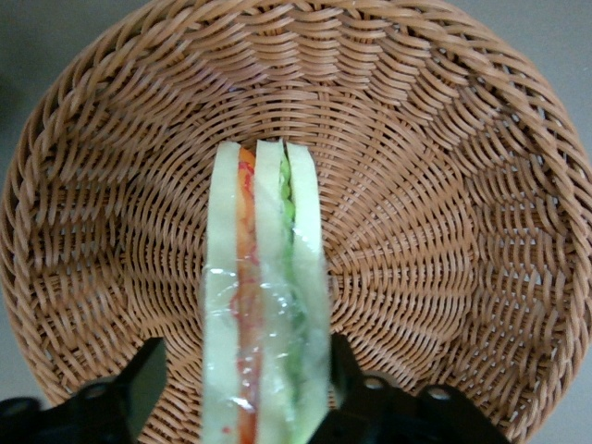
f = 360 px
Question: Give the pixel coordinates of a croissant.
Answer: I don't see a croissant.

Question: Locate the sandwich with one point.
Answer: column 264, row 305

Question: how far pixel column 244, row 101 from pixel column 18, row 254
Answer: 13.5 centimetres

